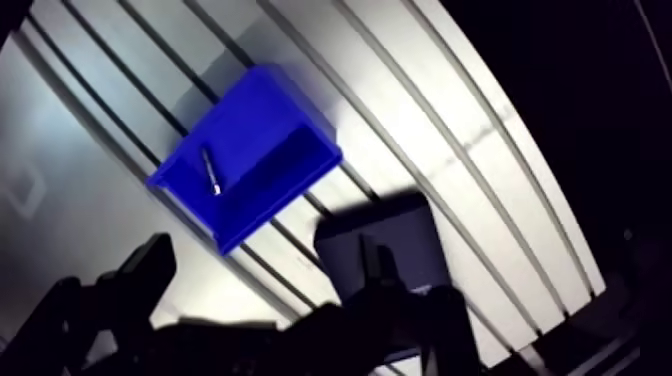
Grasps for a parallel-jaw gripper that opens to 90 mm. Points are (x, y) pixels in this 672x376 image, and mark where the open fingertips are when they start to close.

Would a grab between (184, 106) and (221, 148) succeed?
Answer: Yes

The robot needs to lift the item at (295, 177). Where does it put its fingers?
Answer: [[193, 93], [230, 143]]

